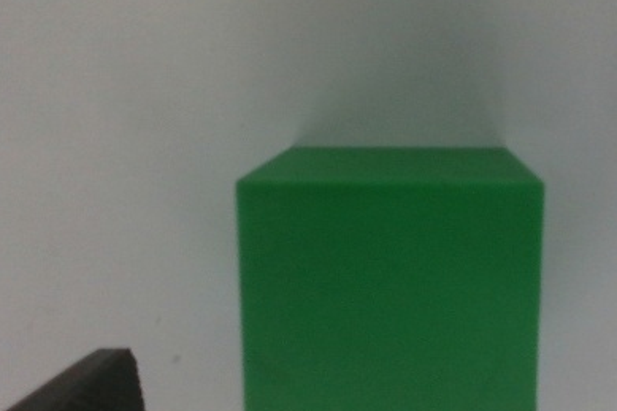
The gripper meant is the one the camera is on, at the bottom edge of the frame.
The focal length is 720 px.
How far above or below the gripper's pointing line is the green cube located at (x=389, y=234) in the wrist camera image, in millimeters? Digits only. Count down as positive.
Answer:
-27
How far do I shift left or right to line up with the green cube, in millimeters? Digits only. Use signs: + is right.
Answer:
-4
